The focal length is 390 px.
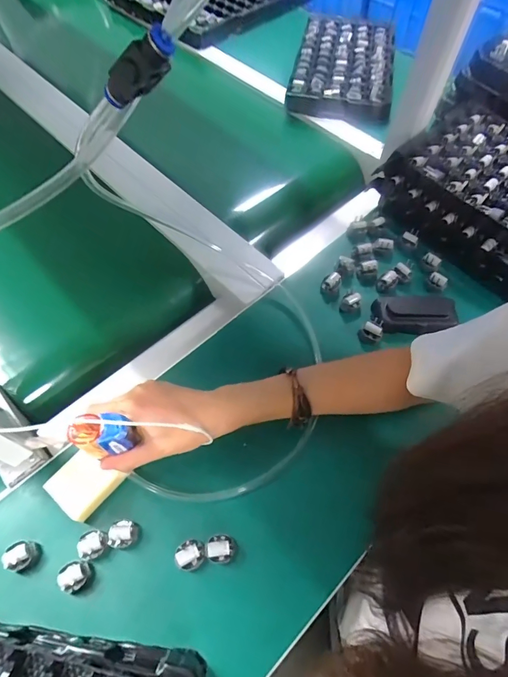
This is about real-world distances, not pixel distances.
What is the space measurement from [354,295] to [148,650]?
44.7 centimetres

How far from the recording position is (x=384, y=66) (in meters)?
0.819

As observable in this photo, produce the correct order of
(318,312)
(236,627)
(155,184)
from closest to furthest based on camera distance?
(236,627) < (318,312) < (155,184)

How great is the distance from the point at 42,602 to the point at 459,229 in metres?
0.665

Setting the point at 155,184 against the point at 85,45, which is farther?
the point at 85,45

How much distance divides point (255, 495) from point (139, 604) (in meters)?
0.146

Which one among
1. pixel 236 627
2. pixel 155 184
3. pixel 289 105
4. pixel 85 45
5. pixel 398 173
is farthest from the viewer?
pixel 85 45

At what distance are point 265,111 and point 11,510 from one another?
77.6 centimetres

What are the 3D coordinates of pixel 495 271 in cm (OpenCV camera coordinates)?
(33.3, -9.3, 54.4)

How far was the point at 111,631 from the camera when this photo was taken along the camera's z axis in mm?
360

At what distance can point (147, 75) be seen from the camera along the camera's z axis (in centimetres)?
20.4

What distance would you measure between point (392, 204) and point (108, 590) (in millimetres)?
620

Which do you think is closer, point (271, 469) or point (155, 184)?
point (271, 469)

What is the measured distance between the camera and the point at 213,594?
14.85 inches

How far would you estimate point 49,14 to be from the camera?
1447mm

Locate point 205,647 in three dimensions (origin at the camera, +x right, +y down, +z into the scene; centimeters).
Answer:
(-4.3, 27.9, 35.5)

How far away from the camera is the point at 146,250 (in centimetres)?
67.8

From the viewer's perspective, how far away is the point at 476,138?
0.599 meters

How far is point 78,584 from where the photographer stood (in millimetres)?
360

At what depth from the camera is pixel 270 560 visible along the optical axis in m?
0.394

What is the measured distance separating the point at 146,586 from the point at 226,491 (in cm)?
11.4

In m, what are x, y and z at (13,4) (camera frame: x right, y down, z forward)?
(-0.963, -1.336, 1.573)

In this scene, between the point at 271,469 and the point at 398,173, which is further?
the point at 398,173
